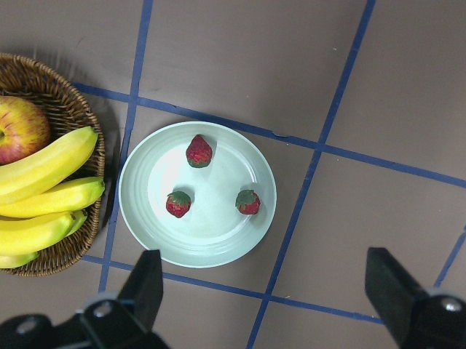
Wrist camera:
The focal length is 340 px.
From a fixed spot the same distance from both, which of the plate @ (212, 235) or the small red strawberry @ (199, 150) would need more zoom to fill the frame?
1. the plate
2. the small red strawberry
2.
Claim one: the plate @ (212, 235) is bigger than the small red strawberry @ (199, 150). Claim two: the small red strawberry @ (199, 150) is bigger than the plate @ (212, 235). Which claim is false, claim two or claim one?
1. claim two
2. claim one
1.
